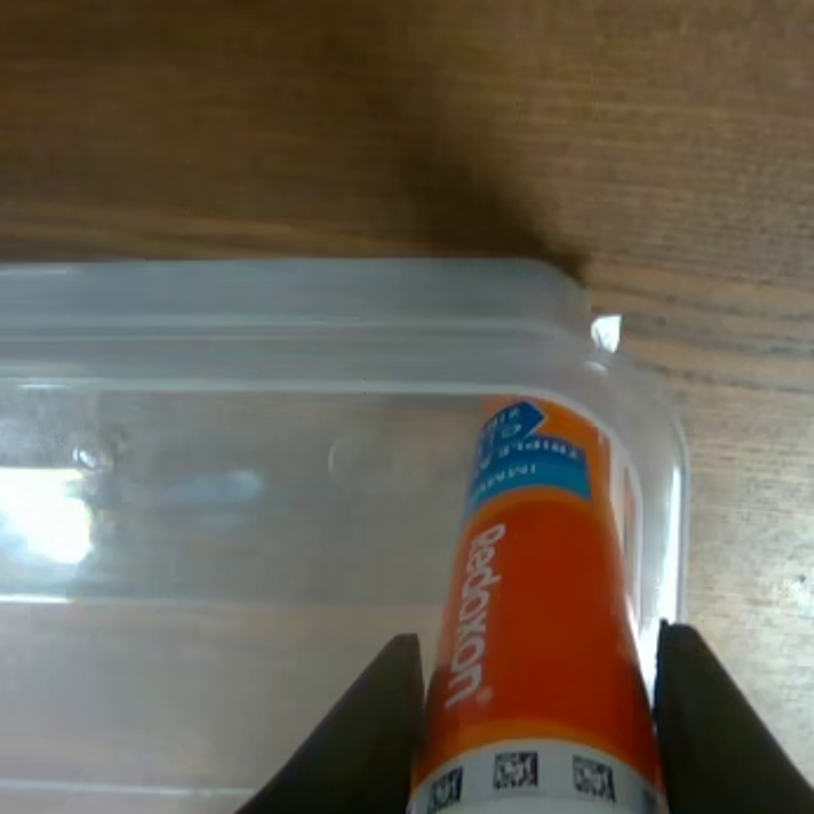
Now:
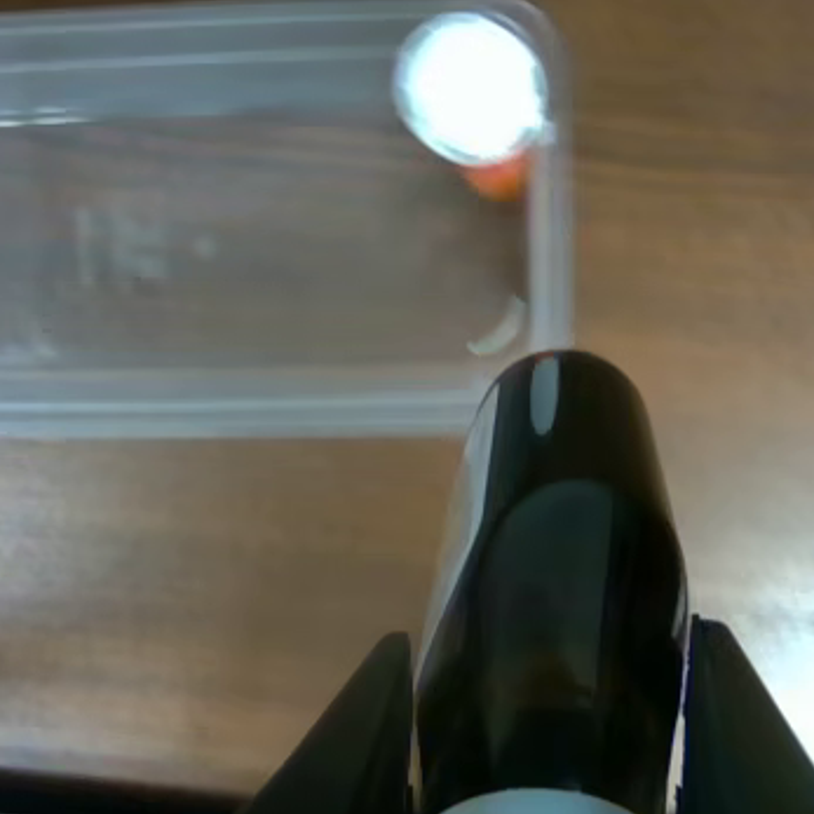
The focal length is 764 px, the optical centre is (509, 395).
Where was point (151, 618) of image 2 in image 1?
out of view
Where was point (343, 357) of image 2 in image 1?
[313, 590]
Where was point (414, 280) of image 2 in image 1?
[408, 500]
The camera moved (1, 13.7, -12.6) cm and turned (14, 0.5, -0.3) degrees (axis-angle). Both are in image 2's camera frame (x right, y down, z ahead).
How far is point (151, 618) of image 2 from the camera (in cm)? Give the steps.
In image 1: out of view, so can't triangulate
Estimated depth ≈ 37.7 cm
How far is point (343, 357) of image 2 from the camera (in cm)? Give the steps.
In image 1: (313, 590)
Lens distortion: small
With the camera's turn undone = (313, 590) rotated by (-14, -0.5, 0.3) degrees = (284, 806)
Disparity in y = 806 − 357 = 449 px
Pixels from centre = 806 − 395 = 411 px
Depth = (focal length × move down − pixels from centre × move ahead) ÷ disparity = (764 × 13.7 − 411 × (-12.6)) ÷ 449 = (10466.8 − (-5178.6)) ÷ 449 = 15645.4 ÷ 449 = 34.8 cm
